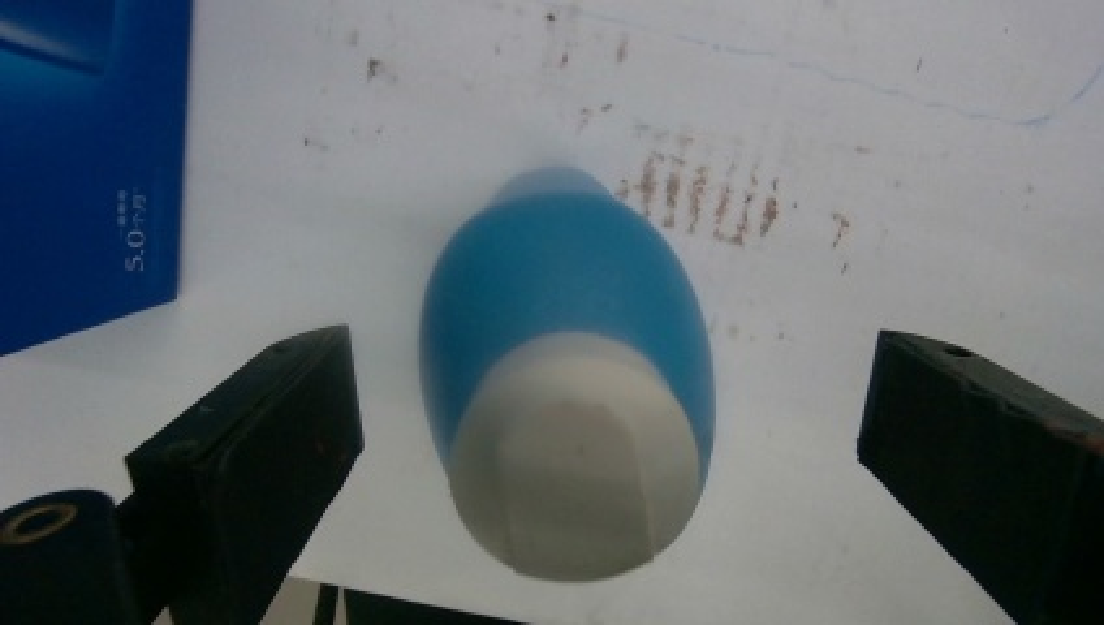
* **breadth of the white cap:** 3cm.
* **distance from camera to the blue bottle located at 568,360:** 7cm.
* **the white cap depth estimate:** 6cm.
